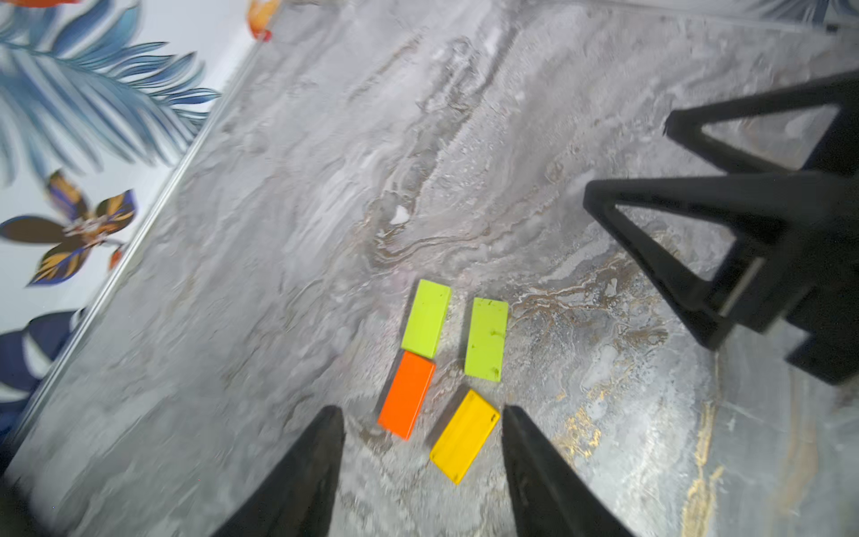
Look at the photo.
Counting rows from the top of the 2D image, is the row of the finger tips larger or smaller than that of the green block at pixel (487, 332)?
Larger
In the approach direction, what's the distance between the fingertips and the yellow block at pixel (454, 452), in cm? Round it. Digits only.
8
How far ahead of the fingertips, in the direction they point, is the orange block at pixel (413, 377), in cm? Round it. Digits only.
12
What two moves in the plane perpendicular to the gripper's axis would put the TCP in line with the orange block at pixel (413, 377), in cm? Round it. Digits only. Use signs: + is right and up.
(-1, -11)
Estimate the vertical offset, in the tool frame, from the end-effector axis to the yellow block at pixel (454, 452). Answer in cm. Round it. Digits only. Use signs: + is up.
-15
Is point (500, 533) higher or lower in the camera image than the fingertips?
Lower
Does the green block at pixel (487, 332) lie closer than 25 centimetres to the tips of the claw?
Yes
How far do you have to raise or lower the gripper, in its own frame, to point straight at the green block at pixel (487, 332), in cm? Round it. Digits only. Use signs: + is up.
-8
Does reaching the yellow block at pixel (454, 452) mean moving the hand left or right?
right
